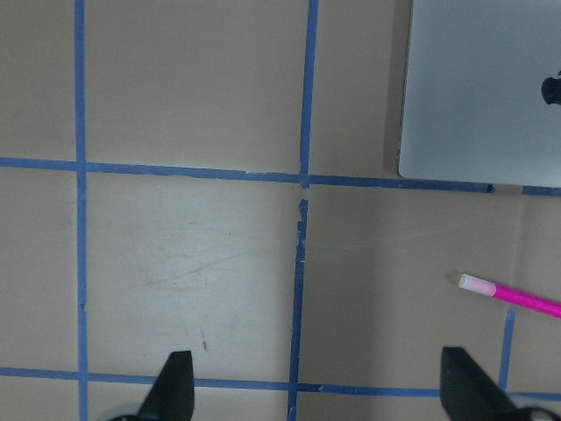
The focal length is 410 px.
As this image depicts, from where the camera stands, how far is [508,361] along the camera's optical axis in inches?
18.21

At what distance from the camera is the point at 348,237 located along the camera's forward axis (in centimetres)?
44.7

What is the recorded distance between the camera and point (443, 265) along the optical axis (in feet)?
1.476

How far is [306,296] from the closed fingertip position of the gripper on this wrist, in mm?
298

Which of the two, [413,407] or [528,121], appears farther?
[413,407]

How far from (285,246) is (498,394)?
13.45 inches

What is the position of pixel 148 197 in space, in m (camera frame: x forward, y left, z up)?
(0.443, 0.146, 0.016)

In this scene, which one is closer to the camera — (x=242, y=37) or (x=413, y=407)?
(x=242, y=37)

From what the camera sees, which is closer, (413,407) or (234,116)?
(234,116)

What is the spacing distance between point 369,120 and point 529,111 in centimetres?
16.5

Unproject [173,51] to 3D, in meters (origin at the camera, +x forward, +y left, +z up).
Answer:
(0.424, 0.114, 0.168)

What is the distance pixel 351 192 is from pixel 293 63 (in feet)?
0.489

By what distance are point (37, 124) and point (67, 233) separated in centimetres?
12.1

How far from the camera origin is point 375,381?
1.531ft

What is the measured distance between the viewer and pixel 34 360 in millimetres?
466

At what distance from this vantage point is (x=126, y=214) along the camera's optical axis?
0.445 meters

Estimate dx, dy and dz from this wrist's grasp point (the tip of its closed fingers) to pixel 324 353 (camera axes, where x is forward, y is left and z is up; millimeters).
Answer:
(303, -35, -103)

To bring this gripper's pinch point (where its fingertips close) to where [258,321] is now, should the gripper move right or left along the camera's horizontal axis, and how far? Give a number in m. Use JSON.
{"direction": "left", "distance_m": 0.040}

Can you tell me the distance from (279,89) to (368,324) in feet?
0.908

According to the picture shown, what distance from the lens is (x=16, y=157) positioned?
1.437 feet

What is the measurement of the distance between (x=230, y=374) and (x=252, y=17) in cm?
39.2

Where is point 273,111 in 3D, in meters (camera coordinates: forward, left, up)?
(0.432, 0.009, 0.106)

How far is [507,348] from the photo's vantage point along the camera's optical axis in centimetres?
46.1

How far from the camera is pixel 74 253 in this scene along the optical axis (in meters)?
0.450

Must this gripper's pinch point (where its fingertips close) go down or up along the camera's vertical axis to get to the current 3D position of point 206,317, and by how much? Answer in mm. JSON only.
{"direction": "down", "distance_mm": 61}
